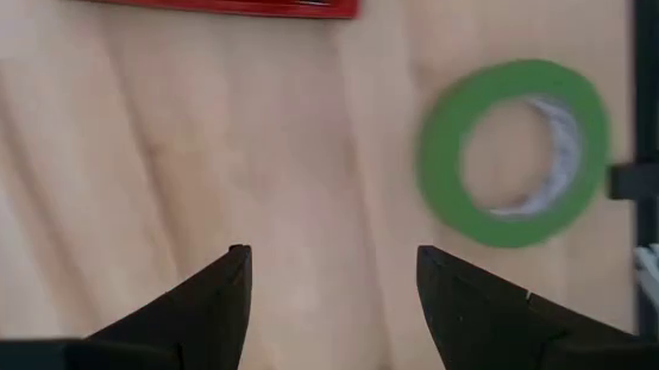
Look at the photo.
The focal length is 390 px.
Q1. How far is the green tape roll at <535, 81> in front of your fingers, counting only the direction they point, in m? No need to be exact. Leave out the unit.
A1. 0.14

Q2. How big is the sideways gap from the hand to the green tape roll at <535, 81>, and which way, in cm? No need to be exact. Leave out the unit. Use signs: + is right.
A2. +13

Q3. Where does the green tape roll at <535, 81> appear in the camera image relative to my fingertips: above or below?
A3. above

